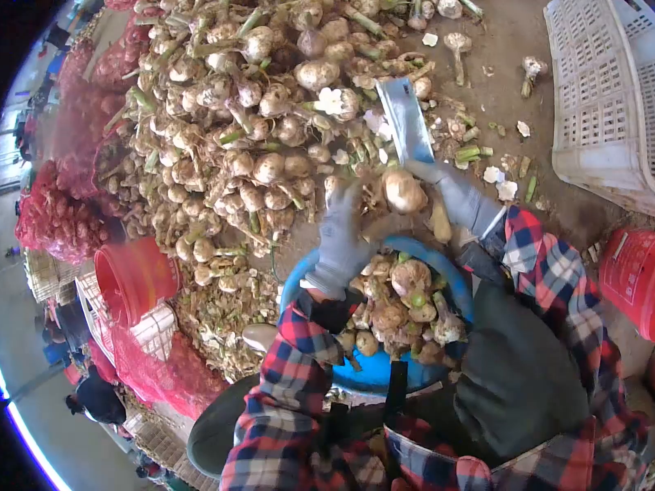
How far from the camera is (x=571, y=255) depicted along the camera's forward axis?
0.195 m

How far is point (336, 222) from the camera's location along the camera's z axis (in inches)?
11.31

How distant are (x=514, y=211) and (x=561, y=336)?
0.155 m

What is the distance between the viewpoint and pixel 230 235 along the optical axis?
666 millimetres

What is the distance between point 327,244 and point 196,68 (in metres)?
0.395

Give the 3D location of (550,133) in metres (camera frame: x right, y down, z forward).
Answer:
(0.483, -0.256, 0.347)

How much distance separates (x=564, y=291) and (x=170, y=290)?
0.944m

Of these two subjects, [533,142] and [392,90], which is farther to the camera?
[533,142]

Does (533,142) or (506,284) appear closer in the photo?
(506,284)

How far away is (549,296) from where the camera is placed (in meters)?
0.195

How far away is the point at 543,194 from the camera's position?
0.388m

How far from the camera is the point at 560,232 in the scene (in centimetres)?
39.4

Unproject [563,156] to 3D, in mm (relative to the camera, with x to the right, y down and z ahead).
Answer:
(479, -192, 323)

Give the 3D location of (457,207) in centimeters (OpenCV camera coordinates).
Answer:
(15.6, -4.7, 27.3)

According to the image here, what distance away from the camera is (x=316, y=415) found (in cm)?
25.6

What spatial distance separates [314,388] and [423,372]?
0.962 ft

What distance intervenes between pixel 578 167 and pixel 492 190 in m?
0.199

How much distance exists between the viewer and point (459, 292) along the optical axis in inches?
14.90

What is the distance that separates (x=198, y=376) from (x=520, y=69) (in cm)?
128.6

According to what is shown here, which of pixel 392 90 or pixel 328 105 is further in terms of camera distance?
pixel 328 105

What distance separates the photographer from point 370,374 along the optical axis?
0.522 m
